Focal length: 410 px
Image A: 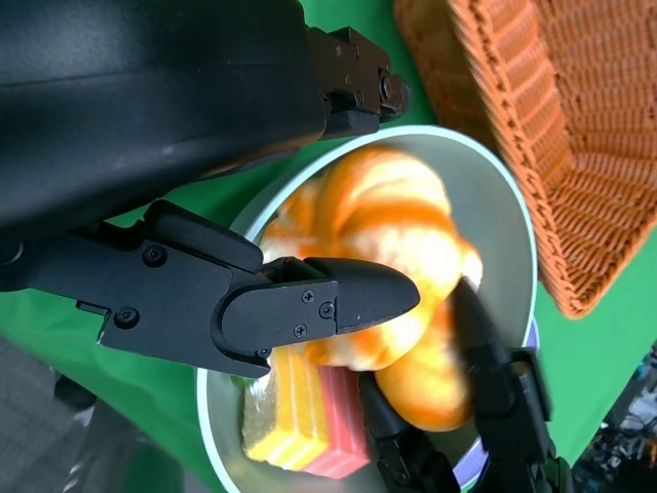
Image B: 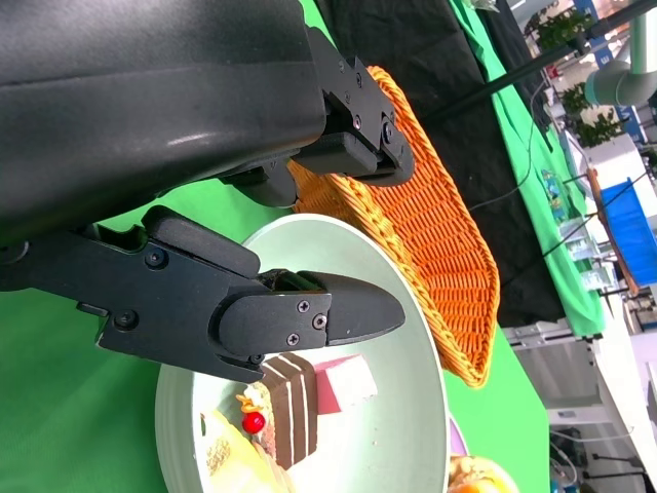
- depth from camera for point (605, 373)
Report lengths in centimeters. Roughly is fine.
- 102 centimeters
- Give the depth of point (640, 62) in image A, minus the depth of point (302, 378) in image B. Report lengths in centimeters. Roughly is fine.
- 6 centimeters
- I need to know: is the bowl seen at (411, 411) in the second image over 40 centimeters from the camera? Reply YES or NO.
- NO
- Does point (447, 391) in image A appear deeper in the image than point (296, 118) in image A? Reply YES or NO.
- YES
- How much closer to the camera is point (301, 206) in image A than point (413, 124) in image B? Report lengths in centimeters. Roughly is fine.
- 23 centimeters
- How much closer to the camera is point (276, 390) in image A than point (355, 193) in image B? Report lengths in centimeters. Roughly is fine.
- 10 centimeters
